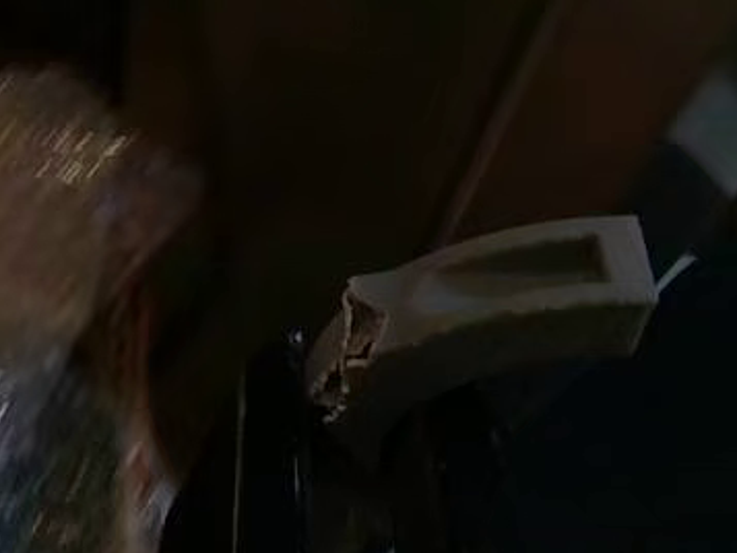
How far away does the point at (521, 143) sit from the point where this was shot? 11.2 in
How far away does the point at (519, 302) sit from the point where this was shot? 3.1 in
How far away does the point at (449, 95) sit from the point where this was shot? 11.4 in
How far away does the point at (60, 438) sit from the point where this was shot? 7.9 in
How far away does the point at (418, 360) sit from the point where this was shot? 3.2 in
How far away does the point at (393, 403) sit from the point where this was shot? 3.4 in
